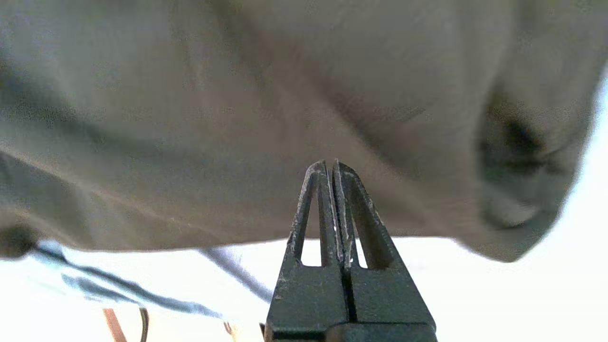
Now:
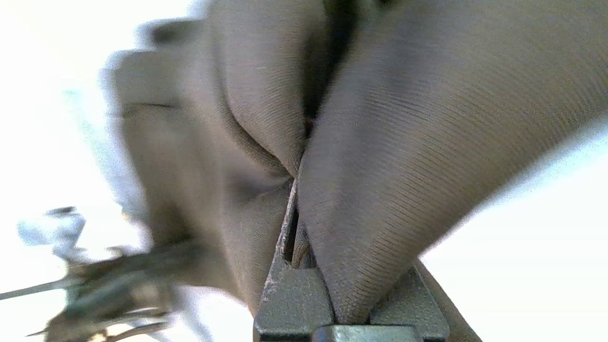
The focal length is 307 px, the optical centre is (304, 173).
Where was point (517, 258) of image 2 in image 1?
out of view
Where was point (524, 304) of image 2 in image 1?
out of view
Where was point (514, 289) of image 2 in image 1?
out of view
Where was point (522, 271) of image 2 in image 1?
out of view
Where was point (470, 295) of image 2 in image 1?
out of view
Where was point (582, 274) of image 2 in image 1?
out of view
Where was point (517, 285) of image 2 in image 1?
out of view
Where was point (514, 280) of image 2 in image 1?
out of view
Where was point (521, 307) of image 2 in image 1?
out of view
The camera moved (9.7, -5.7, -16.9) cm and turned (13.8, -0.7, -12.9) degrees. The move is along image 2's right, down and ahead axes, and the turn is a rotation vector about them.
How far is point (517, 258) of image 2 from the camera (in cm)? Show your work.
Same point in image 1: out of view, so can't triangulate
Depth ≈ 28.7 cm
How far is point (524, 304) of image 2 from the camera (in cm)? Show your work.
Same point in image 1: out of view, so can't triangulate
Depth ≈ 28.8 cm
